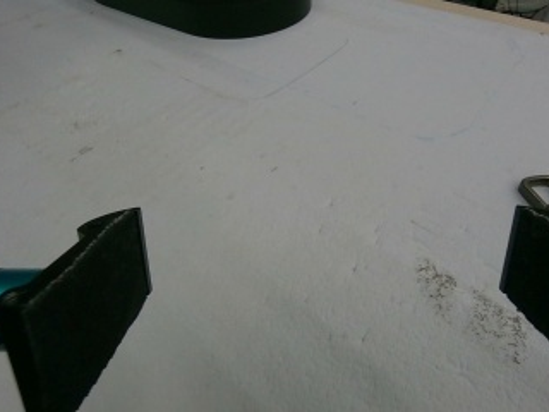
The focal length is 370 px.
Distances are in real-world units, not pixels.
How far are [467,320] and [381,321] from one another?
0.117 feet

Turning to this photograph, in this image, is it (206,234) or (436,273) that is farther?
(206,234)

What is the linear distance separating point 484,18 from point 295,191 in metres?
0.295

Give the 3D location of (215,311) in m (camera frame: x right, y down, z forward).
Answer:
(-0.026, 0.046, 0.162)

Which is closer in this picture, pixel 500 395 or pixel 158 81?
pixel 500 395

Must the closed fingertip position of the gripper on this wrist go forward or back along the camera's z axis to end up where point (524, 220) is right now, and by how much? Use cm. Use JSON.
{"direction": "back", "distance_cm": 3.0}

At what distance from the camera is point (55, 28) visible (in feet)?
1.281

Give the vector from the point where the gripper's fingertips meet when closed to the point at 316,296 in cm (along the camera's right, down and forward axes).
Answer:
(0.7, 3.1, 5.2)

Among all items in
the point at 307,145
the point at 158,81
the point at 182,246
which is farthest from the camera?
the point at 158,81

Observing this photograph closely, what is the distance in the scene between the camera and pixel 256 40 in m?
0.343

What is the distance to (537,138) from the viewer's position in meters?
0.227

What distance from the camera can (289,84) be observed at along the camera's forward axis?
0.940 feet

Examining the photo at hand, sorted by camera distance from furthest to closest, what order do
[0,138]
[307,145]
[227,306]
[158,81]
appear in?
[158,81] → [0,138] → [307,145] → [227,306]

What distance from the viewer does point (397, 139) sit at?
234 mm

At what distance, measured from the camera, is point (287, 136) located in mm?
243

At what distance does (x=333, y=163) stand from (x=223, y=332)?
11.7 cm

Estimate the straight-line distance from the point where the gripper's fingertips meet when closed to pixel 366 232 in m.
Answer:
0.082

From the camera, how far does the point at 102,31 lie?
0.377 metres

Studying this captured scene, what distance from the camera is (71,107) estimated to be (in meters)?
0.283

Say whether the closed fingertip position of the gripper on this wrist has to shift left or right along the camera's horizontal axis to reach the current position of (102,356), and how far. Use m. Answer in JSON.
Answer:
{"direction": "left", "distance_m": 0.045}

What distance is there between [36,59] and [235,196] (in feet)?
0.885

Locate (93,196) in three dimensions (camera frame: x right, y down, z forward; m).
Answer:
(-0.104, -0.005, 0.216)

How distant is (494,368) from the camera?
139 mm

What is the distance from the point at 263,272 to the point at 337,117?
0.130 m

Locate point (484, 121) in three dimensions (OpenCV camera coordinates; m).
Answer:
(0.139, -0.056, 0.241)

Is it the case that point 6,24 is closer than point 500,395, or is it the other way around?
point 500,395

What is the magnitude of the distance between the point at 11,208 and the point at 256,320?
15.9cm
